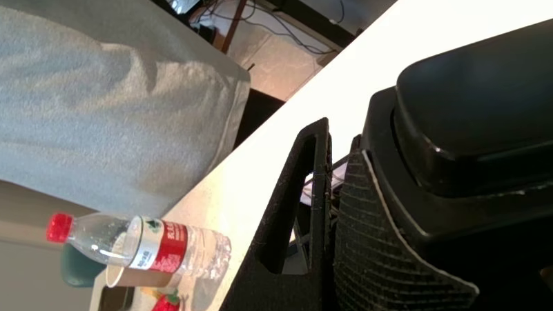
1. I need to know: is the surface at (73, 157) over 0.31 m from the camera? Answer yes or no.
Yes
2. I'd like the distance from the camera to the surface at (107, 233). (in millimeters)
Roughly 541 mm
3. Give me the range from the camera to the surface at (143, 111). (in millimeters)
Roughly 741 mm
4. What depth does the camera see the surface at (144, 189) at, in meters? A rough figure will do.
Roughly 0.82 m
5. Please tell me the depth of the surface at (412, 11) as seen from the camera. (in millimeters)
Roughly 443 mm
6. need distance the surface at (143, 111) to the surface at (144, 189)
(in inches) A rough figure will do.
Roughly 6 in
